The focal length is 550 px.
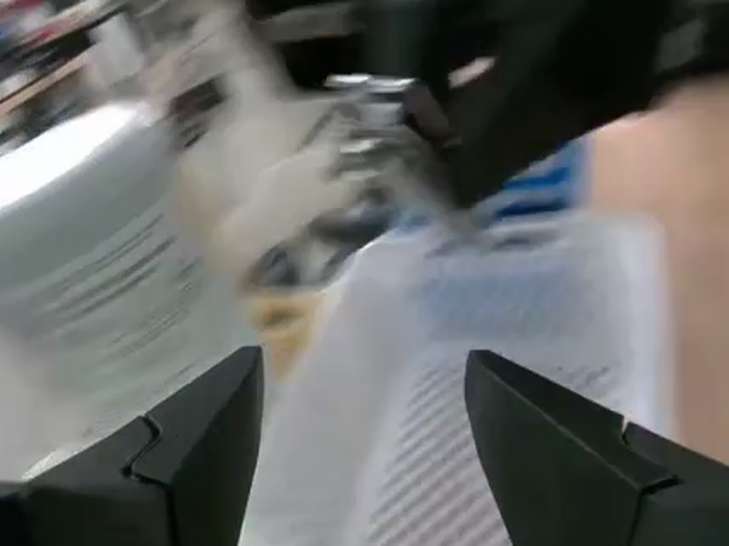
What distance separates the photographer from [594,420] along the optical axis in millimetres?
77

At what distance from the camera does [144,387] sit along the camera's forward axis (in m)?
0.232

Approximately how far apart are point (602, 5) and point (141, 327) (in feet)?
0.628

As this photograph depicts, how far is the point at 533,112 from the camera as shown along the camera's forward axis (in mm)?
130

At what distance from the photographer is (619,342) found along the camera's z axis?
1.015 ft

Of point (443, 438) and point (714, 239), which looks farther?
point (714, 239)

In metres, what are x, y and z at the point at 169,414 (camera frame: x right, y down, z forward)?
(-0.027, 0.020, 0.073)

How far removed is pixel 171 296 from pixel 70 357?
4.8 centimetres

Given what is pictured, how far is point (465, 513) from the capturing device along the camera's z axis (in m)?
0.267

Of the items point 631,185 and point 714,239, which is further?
point 631,185

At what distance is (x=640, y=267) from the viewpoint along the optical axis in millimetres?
254

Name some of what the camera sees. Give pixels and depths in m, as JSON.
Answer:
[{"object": "white-and-yellow cylinder", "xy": [61, 267], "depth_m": 0.198}, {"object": "white bin", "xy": [433, 404], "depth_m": 0.328}]

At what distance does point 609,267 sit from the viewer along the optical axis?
0.955 feet

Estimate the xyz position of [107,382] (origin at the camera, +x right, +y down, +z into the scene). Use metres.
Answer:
(-0.111, 0.047, 0.225)

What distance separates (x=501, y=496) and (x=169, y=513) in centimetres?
5.8

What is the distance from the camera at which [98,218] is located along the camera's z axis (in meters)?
0.200

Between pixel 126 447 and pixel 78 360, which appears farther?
pixel 78 360

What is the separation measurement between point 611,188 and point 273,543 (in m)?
0.368
